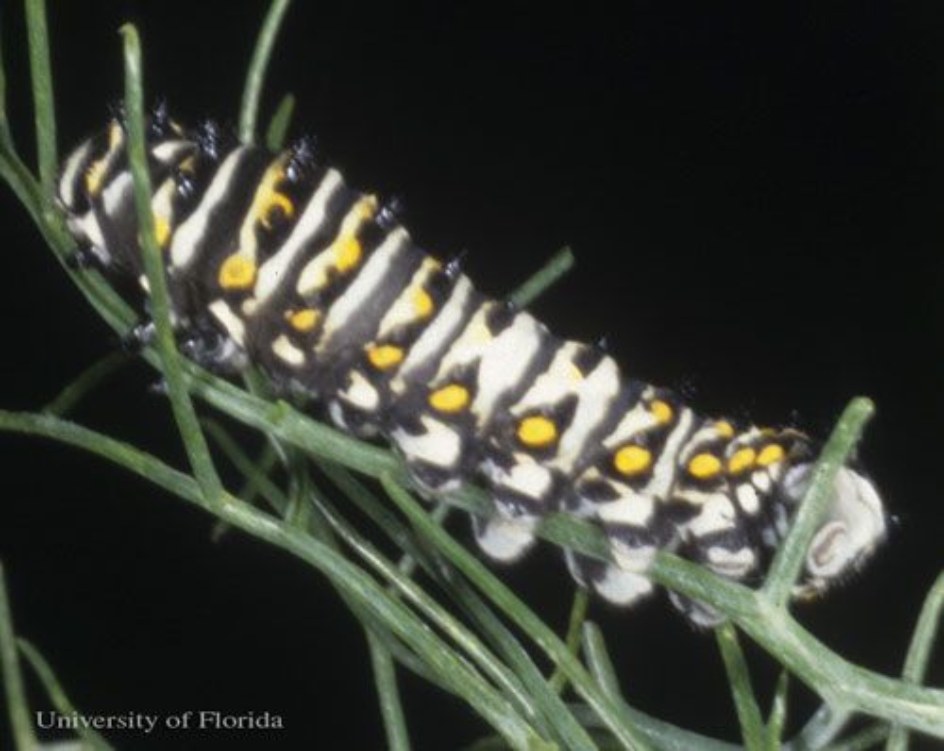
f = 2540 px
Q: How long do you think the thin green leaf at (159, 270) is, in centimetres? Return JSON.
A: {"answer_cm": 1.3}
